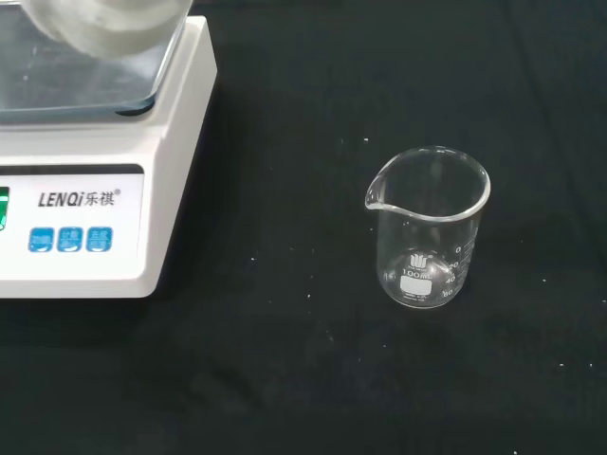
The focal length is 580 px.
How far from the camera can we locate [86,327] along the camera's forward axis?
324 millimetres

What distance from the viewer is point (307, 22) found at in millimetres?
528

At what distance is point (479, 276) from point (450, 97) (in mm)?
170

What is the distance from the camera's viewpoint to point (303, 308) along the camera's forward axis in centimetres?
32.5

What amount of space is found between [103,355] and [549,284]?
24.8 centimetres

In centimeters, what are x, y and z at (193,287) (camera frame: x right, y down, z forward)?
(-6.6, 3.5, 33.9)

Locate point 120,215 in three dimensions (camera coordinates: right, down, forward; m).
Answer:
(-0.101, -0.007, 0.318)

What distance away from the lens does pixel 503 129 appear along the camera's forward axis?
41.8 centimetres

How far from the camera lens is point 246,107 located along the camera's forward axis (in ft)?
1.48

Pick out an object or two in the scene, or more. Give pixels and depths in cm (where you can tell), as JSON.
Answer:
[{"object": "scale", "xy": [94, 152], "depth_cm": 33.2}, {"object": "beaker", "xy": [430, 228]}]

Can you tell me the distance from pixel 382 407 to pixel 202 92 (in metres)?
0.26

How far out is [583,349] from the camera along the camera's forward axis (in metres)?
0.30

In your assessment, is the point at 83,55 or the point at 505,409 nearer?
the point at 505,409

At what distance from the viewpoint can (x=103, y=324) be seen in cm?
32.5

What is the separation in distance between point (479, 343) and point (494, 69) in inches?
9.99

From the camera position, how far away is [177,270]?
0.35 metres

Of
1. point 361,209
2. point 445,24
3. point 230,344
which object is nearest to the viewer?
point 230,344

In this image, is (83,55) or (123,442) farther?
(83,55)
